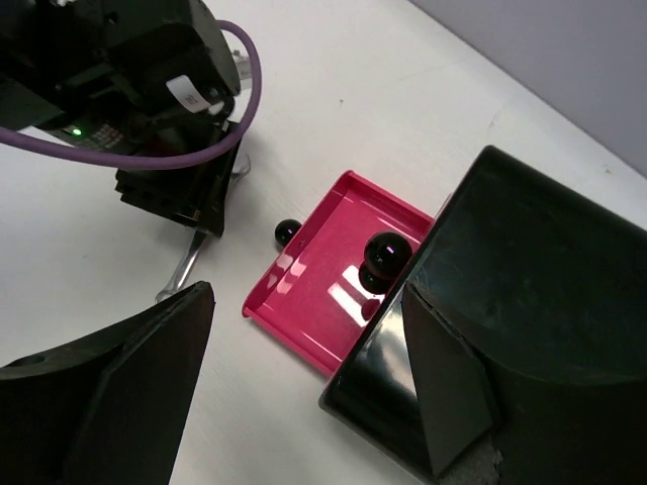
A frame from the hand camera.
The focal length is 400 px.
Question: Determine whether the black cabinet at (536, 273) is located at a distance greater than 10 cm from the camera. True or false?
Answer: True.

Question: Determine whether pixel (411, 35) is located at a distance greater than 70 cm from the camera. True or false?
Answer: False.

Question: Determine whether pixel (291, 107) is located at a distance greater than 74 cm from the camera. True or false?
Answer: False.

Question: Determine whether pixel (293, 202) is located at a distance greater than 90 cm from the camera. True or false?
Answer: False.

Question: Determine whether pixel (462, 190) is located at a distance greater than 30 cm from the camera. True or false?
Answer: False.

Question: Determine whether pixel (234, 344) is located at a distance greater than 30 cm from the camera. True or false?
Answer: True.

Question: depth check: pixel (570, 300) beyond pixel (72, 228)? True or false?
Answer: False.

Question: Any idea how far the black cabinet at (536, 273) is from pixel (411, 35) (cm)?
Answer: 38.7 cm.

